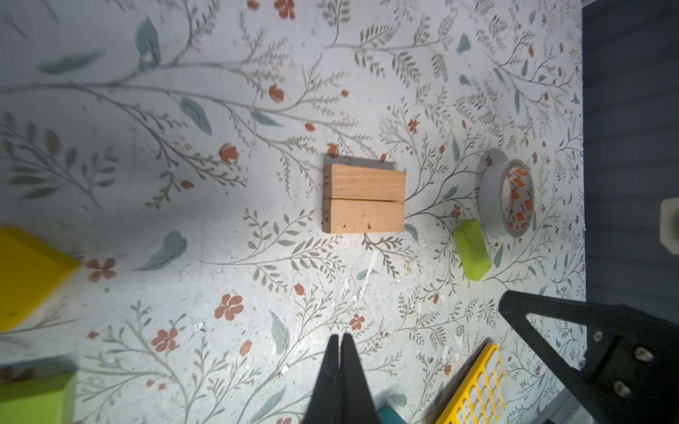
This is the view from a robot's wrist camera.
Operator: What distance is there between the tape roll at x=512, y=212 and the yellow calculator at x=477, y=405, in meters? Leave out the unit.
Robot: 0.230
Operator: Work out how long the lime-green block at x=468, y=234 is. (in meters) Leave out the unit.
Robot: 0.065
